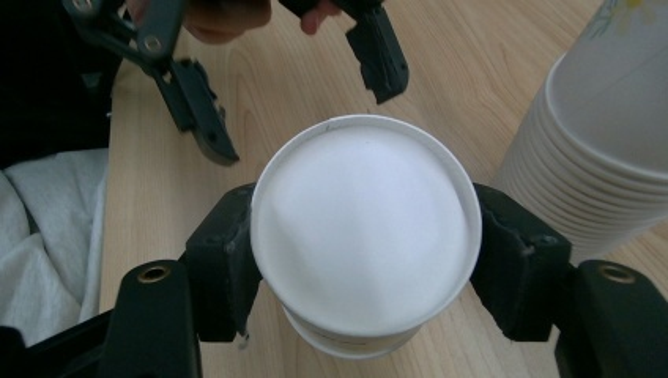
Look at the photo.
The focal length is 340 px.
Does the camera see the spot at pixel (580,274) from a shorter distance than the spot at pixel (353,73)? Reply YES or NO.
YES
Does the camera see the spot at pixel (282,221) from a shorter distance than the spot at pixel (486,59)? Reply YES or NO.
YES
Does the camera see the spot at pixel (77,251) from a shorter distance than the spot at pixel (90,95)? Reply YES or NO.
YES
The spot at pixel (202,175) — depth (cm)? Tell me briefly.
26.3 centimetres, roughly.
